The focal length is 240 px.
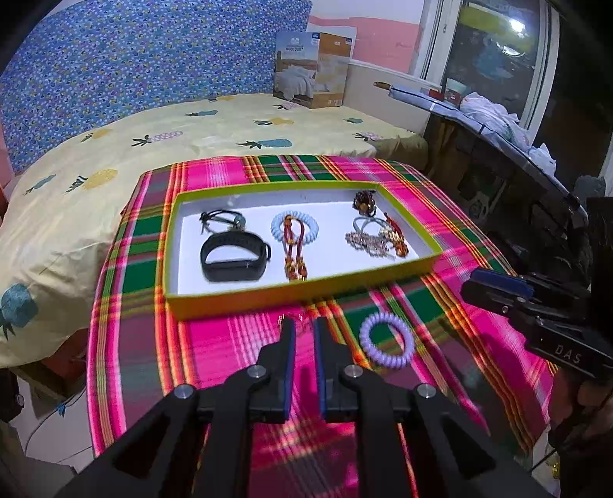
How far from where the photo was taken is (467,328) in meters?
0.209

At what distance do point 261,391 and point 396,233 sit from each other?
26.6cm

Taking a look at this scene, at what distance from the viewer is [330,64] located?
111.3 centimetres

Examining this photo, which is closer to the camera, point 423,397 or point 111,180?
point 423,397

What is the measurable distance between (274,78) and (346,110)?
0.558 metres

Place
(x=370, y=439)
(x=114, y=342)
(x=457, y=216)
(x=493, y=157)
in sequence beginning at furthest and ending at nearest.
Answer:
(x=493, y=157), (x=457, y=216), (x=114, y=342), (x=370, y=439)

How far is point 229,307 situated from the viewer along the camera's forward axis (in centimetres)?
17.5

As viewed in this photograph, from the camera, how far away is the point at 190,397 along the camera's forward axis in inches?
2.28

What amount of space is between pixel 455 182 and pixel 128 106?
6.138 feet

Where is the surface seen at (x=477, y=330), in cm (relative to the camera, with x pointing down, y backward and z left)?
(8.9, -20.8, -19.5)

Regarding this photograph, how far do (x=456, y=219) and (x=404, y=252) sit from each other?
202mm

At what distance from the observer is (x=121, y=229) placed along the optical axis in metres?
0.229

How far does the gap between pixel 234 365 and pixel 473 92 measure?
97.6cm

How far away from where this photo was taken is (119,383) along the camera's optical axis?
115 millimetres

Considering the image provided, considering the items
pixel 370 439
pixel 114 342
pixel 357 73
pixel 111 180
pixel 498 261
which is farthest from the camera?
pixel 357 73

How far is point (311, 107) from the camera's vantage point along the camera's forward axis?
1.271 m

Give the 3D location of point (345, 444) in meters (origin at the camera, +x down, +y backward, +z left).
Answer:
(0.134, -0.121, -0.028)

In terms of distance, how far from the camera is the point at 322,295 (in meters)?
0.209

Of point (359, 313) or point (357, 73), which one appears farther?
point (357, 73)

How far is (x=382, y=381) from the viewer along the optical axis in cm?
7.1

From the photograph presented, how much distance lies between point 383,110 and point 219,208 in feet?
4.613

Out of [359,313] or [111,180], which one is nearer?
[359,313]

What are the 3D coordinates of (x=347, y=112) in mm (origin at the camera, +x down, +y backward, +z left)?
(-872, -1320, -261)
